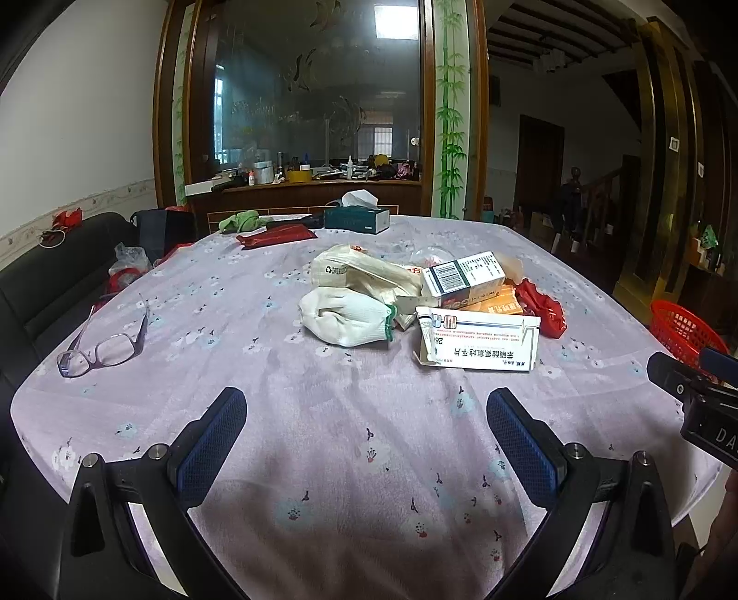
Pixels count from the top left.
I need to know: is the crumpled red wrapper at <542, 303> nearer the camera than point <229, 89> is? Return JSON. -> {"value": true}
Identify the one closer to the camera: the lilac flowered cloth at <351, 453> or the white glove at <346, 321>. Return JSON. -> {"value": "lilac flowered cloth"}
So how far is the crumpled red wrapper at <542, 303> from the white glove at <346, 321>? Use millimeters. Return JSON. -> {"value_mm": 239}
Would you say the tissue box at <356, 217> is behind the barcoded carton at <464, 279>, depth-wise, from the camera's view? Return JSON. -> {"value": true}
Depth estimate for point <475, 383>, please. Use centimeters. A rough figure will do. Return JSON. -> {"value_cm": 23}
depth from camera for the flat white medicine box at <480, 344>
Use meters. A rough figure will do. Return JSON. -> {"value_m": 0.24}
